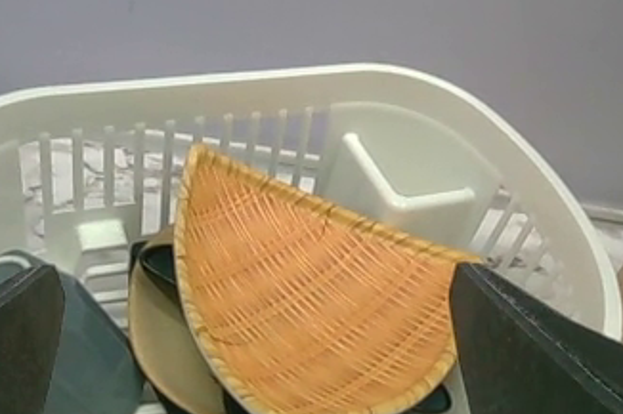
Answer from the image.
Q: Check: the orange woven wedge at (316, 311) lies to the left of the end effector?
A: No.
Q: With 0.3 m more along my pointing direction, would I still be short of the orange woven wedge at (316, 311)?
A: No.
